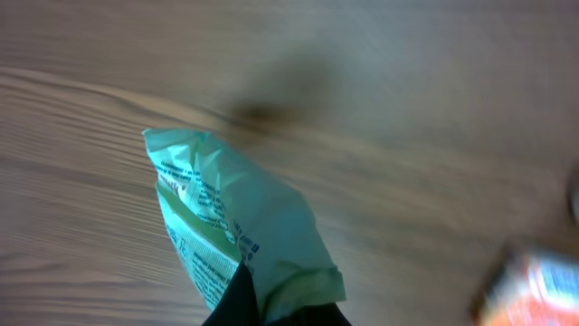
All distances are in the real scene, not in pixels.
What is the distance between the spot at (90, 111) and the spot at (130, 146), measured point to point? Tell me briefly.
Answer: Somewhere around 3.9cm.
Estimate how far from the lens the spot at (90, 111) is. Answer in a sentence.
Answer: Its depth is about 22.5cm.
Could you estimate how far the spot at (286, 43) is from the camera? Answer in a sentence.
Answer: The camera is 20.2cm from the spot at (286, 43).
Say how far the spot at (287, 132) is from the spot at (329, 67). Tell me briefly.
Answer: Somewhere around 5.5cm.
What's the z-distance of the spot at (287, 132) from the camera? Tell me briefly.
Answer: About 21.7cm from the camera.
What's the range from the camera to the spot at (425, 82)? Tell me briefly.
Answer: 20.1cm from the camera.
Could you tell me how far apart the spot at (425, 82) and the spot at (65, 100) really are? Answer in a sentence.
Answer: My estimate is 26.7cm.
